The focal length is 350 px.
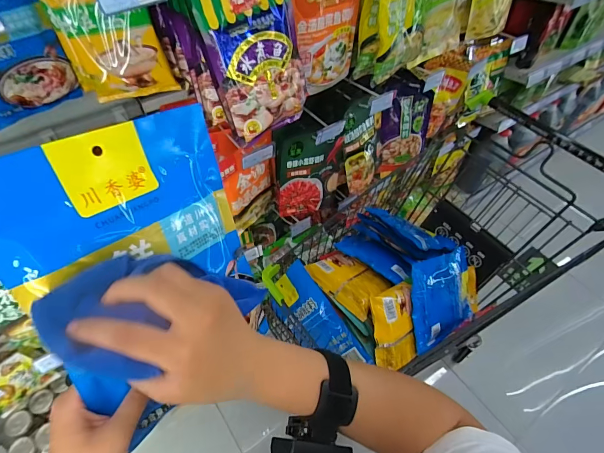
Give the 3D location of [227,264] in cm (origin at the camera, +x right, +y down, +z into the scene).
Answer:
(-7.6, 3.9, 35.4)

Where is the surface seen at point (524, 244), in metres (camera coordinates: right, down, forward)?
(0.547, 0.044, 0.874)

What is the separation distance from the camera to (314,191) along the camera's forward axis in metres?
1.027

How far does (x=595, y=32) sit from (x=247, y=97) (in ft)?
5.122

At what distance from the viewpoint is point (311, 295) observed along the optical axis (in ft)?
2.259

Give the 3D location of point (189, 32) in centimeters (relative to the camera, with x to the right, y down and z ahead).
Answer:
(-18.7, -32.3, 57.9)

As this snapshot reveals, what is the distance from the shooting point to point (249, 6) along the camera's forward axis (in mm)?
572

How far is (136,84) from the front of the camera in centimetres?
73.0

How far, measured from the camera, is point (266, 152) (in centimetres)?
77.4

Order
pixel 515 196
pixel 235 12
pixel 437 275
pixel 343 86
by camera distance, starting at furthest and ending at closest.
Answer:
pixel 343 86, pixel 515 196, pixel 437 275, pixel 235 12

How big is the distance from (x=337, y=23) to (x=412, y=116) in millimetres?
486

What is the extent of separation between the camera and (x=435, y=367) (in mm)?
1410

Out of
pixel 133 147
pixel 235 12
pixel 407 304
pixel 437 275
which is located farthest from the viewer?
pixel 437 275

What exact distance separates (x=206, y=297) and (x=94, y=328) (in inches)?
2.90

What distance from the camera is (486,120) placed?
1434mm

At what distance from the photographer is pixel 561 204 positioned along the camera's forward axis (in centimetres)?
79.8

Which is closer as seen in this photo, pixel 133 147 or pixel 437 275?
pixel 133 147

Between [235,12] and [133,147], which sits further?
[235,12]

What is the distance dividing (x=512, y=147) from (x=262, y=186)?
129.9 centimetres

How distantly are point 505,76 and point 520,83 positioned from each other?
0.188 feet

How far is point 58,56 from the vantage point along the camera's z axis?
71.0 centimetres

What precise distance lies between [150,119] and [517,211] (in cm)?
88.2
